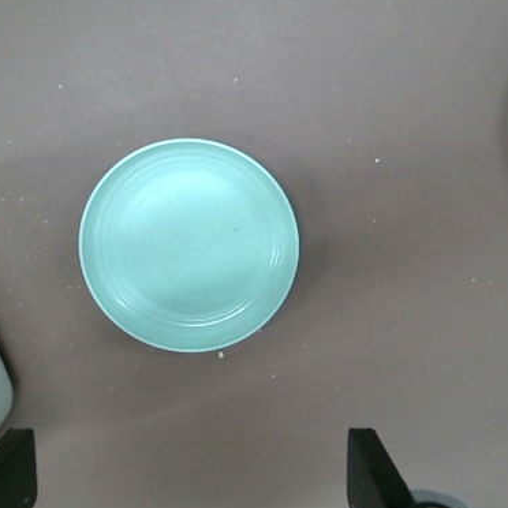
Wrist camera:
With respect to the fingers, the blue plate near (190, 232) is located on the left.
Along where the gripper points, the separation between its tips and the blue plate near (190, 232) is 33 cm.
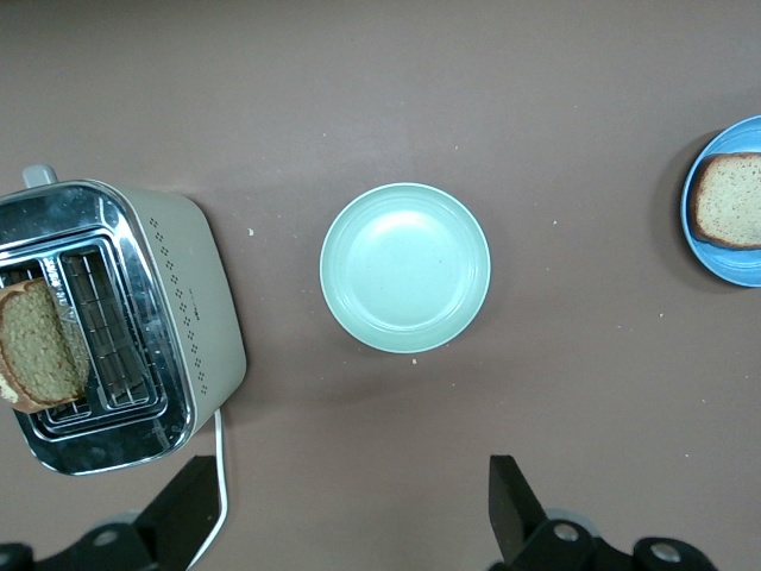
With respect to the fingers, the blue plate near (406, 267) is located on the right.
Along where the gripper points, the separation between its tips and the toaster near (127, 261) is 22 cm.
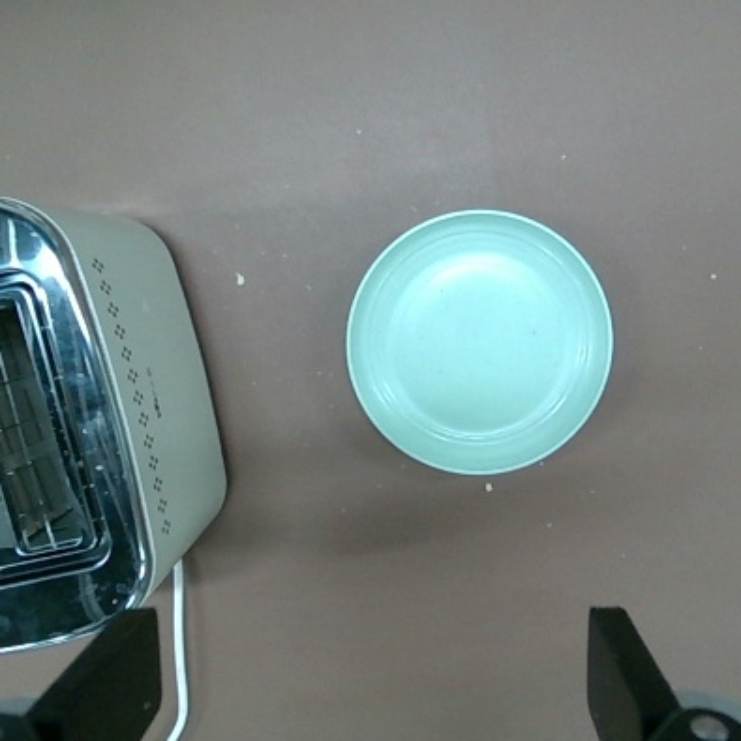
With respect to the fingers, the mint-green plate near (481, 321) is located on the right.
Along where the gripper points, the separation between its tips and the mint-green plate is 40 cm.
